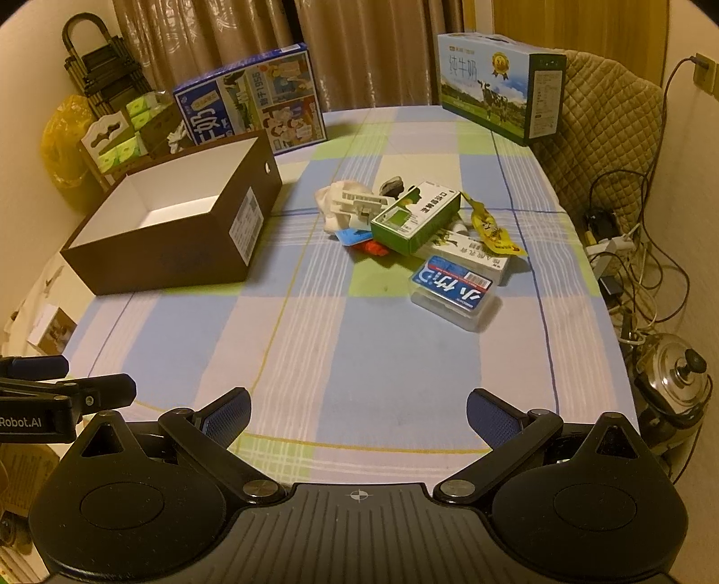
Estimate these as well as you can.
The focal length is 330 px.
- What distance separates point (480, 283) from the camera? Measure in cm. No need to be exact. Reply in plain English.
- About 34 centimeters.
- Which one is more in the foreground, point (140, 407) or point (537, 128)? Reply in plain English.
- Point (140, 407).
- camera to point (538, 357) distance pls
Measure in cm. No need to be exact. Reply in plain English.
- I'd estimate 30 centimeters.
